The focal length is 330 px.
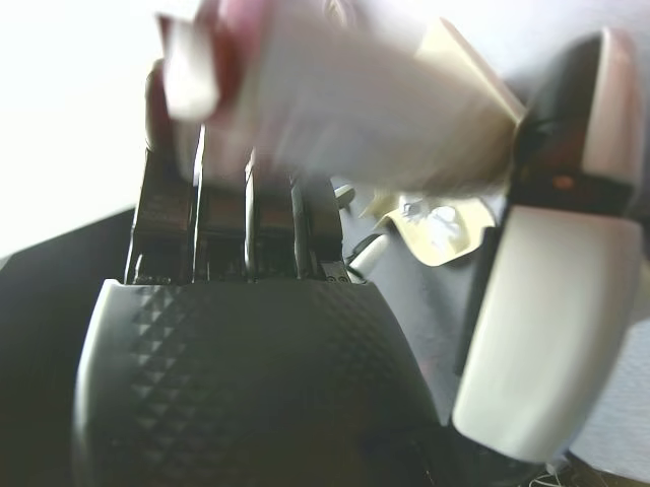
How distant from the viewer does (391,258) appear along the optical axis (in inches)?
18.10

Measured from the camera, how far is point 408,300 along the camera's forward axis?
469 millimetres

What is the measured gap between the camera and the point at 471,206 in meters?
0.267

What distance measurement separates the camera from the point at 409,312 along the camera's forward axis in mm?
483

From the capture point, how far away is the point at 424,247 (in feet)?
1.176

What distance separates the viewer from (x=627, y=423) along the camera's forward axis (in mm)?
218

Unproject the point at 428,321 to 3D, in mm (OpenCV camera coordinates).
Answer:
(138, 81, 441)

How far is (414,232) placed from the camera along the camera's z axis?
1.196ft

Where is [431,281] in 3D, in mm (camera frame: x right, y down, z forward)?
(126, 24, 391)

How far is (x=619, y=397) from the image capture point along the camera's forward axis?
0.711 ft

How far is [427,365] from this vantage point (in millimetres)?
505
